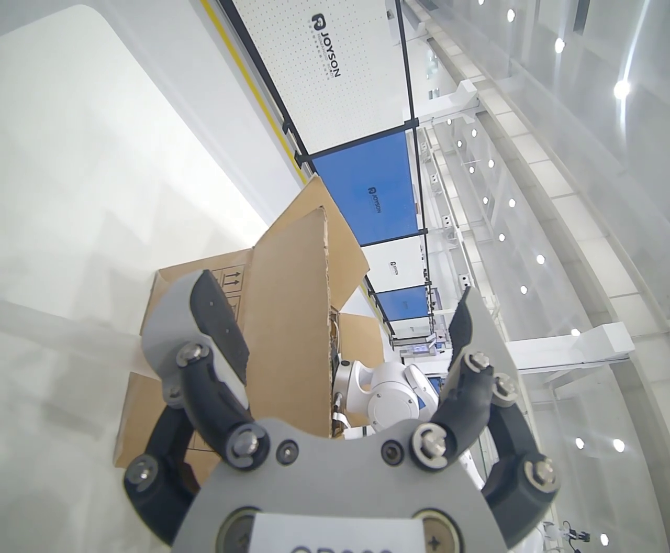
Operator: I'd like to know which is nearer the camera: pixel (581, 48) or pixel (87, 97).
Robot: Pixel (87, 97).
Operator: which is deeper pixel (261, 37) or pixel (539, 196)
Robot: Pixel (539, 196).
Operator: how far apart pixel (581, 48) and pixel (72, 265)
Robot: About 6.93 m.
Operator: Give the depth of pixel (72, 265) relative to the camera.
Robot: About 0.25 m.
